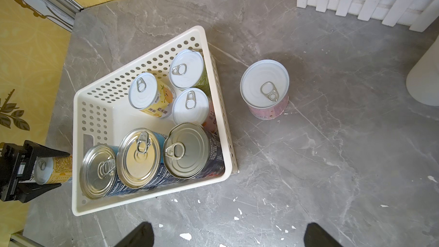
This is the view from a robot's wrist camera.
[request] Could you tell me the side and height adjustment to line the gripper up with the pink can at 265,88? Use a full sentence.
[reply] The sideways and vertical offset from the gripper's axis to the pink can at 265,88 is 6.2 centimetres to the right and 3.8 centimetres up.
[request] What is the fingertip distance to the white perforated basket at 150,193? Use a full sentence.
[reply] The gap between the jaw tips and the white perforated basket at 150,193 is about 21.6 centimetres.
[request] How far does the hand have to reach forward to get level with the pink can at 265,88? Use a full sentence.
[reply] For the fingertips to be even with the pink can at 265,88, the arm must advance 19.7 centimetres.
